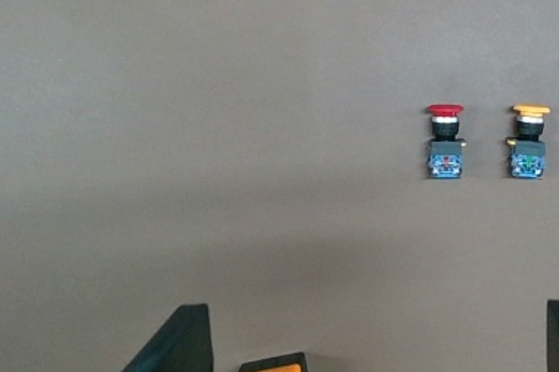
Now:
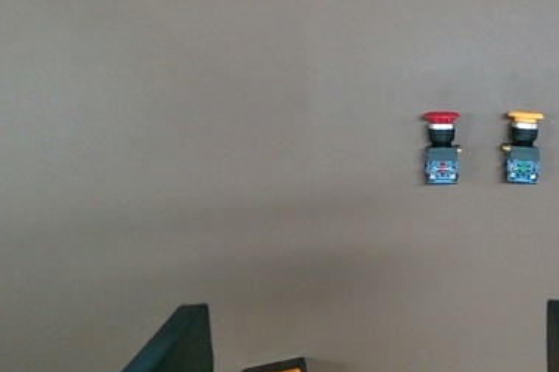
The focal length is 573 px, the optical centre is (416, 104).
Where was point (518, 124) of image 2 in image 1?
[523, 118]
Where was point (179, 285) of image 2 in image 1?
[177, 278]
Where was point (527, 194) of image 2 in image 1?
[532, 189]
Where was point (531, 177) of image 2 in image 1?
[536, 173]
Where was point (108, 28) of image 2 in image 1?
[104, 16]
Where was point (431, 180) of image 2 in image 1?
[434, 175]
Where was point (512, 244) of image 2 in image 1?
[516, 239]
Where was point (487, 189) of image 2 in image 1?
[491, 184]
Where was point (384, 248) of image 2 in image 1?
[385, 243]
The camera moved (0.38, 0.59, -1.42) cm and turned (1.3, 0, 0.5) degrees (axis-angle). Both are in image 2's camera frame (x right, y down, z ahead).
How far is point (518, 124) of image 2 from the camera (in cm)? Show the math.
In image 1: (523, 118)
Lens distortion: small
With the camera's turn undone = (523, 118) rotated by (-1.3, 0, -0.5) degrees = (523, 130)
Parallax in y = 130 - 124 = 6 px, too small to triangulate
Estimated depth ≈ 62.1 cm
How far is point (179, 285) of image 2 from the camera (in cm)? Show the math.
In image 1: (177, 278)
Lens distortion: small
With the camera's turn undone = (177, 278) rotated by (-1.3, 0, -0.5) degrees = (177, 294)
Parallax in y = 294 - 285 = 9 px, too small to triangulate
Estimated depth ≈ 63.1 cm
